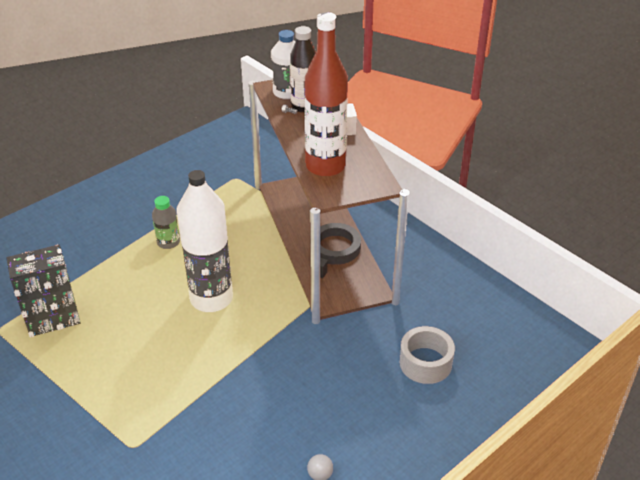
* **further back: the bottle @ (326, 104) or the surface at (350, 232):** The surface at (350, 232).
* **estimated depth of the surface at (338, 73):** 1.45 m.
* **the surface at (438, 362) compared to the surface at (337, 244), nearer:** The surface at (438, 362).
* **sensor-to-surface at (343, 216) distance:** 1.92 m.
